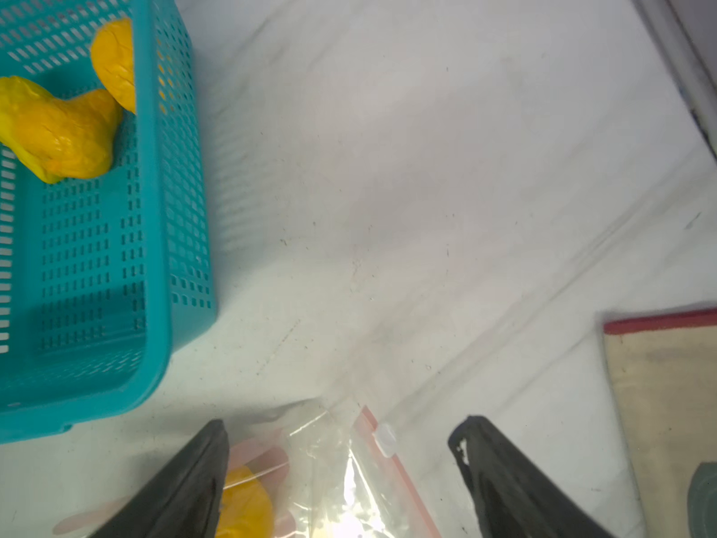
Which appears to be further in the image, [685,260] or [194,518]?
[685,260]

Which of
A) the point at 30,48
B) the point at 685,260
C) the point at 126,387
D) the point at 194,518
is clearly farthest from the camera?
the point at 30,48

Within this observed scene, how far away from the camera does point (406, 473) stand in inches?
8.92

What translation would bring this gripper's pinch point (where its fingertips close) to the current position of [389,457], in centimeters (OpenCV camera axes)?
(2.7, 8.2, 13.3)

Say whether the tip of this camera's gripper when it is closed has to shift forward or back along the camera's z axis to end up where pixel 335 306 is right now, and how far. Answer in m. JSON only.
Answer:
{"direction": "forward", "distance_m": 0.151}

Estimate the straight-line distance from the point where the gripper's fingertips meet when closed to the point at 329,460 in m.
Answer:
0.164

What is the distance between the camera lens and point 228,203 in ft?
0.881

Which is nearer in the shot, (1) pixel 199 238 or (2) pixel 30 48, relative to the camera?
(1) pixel 199 238

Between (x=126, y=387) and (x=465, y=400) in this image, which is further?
(x=465, y=400)

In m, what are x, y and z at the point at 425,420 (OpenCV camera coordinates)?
(0.050, 0.105, 0.229)

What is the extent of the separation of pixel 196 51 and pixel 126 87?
9.0cm

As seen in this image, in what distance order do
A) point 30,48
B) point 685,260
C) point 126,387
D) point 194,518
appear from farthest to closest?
point 30,48 → point 685,260 → point 126,387 → point 194,518

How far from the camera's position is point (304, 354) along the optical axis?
24.5cm

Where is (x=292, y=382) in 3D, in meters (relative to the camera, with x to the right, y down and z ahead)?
(-0.054, 0.085, 0.243)

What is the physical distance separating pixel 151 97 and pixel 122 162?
16.5cm

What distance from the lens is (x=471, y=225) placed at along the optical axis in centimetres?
24.4

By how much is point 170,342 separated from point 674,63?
402mm

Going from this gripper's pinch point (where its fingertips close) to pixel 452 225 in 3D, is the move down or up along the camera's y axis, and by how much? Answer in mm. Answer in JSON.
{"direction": "up", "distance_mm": 82}

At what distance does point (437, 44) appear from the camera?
26.8 cm

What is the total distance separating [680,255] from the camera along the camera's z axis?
0.225 metres

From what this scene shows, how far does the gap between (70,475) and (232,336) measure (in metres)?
0.185

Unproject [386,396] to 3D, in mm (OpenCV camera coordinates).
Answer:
(21, 90, 234)

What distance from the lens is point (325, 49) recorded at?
280mm

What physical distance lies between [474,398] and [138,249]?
0.313 metres

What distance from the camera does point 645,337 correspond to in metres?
0.213

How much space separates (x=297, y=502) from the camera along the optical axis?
0.761 ft

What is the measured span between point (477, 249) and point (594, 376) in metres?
0.114
